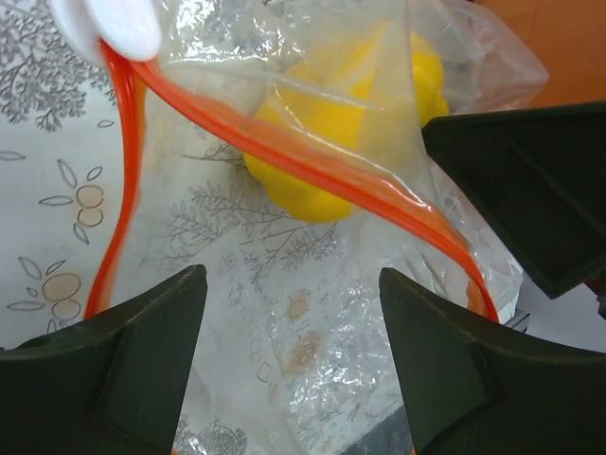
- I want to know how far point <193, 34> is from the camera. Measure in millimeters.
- 156 millimeters.
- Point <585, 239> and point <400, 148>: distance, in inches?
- 2.8 inches.
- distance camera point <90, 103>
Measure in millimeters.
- 136 millimeters.
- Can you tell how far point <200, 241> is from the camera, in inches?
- 7.0 inches.
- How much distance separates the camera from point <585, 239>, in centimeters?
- 11.8 centimeters.
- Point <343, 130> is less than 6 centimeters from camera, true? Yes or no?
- No.
